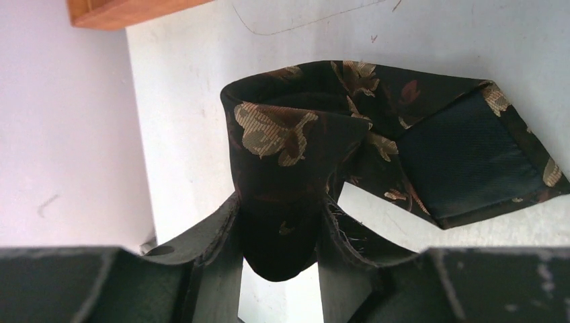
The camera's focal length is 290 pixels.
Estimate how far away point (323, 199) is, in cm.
12.0
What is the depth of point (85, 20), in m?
0.333
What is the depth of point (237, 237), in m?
0.103
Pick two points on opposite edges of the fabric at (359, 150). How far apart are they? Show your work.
Actual span ≈ 12.1 cm
Edge pixels: (235, 188), (510, 105)
Apparent span = √((510 - 235)² + (188 - 105)²) = 287 px
